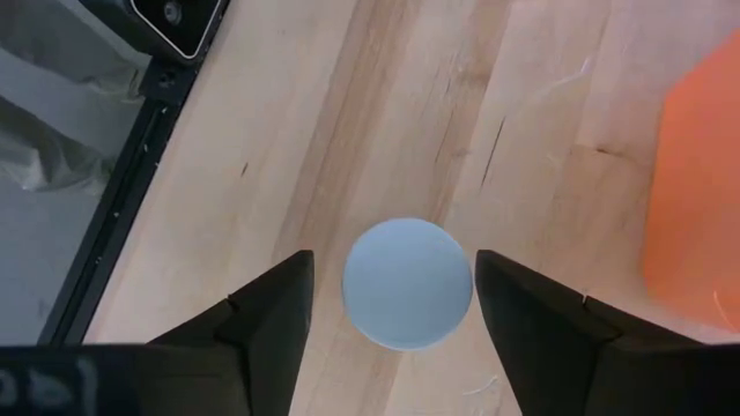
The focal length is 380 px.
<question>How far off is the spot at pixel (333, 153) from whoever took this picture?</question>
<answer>18.2 cm</answer>
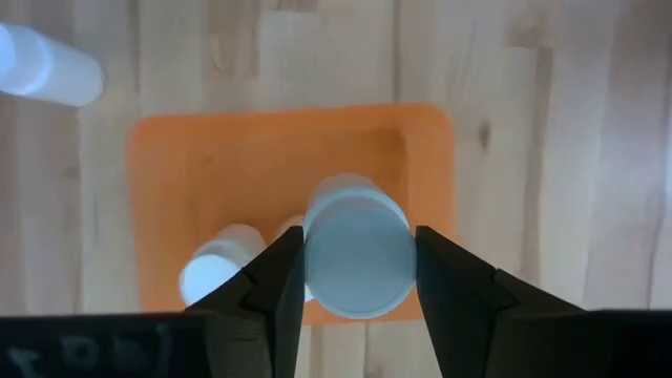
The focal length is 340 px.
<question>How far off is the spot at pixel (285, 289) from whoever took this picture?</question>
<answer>7.1 cm</answer>
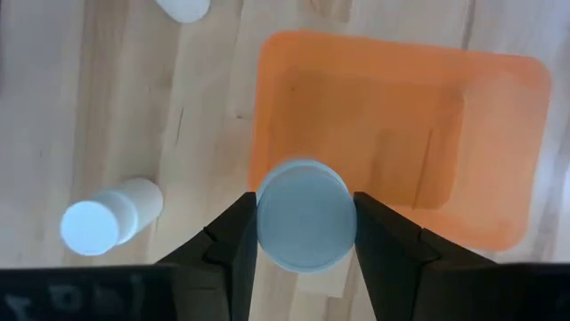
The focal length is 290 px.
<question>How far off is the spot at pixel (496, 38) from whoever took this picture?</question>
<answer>24.4 cm</answer>
